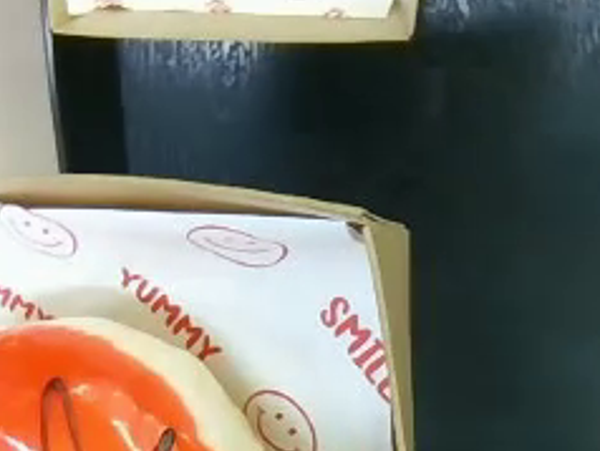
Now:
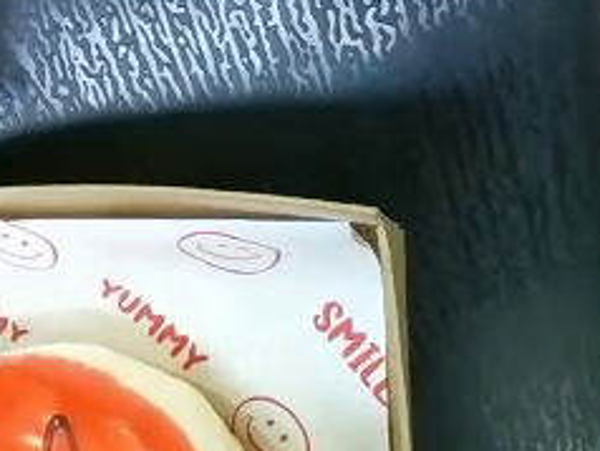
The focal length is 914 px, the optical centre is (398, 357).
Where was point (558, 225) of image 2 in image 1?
out of view
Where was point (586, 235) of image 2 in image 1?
out of view
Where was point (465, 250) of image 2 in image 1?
out of view
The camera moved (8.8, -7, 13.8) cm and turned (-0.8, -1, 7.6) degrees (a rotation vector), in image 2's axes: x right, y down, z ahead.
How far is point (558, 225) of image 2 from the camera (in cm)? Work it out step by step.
Match in image 1: out of view, so can't triangulate
Depth ≈ 18.5 cm
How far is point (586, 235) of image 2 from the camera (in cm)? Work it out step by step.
Match in image 1: out of view, so can't triangulate
Depth ≈ 18.6 cm
